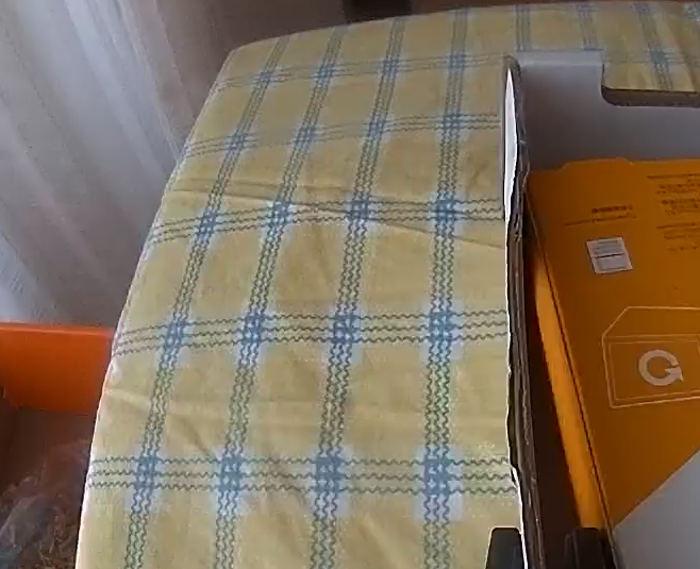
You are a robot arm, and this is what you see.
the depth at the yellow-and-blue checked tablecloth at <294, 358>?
19.8 centimetres.
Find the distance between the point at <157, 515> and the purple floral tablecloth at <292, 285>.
Can't see any purple floral tablecloth.
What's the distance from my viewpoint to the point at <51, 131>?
34.9 centimetres.
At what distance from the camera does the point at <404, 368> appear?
18.7 centimetres.
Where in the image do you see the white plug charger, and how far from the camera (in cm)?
Not in the image.
